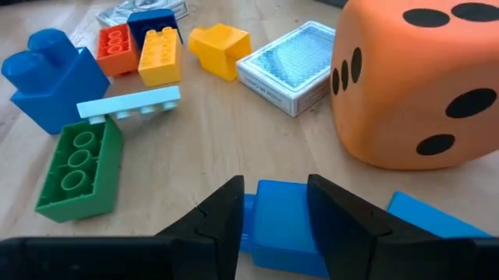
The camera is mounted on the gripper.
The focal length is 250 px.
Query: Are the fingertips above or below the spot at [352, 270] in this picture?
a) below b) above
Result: b
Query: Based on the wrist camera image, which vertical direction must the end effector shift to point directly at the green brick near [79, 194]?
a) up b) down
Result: b
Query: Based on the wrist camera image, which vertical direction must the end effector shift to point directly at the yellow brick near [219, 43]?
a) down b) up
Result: b
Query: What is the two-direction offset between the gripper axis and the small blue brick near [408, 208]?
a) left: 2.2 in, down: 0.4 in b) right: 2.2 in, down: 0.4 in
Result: b
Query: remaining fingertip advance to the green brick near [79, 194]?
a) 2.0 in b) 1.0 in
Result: b
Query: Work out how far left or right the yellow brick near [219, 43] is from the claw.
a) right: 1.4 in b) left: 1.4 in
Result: b
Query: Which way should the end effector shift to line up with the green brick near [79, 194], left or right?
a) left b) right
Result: a
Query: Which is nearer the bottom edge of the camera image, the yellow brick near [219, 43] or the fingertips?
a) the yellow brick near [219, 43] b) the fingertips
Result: b
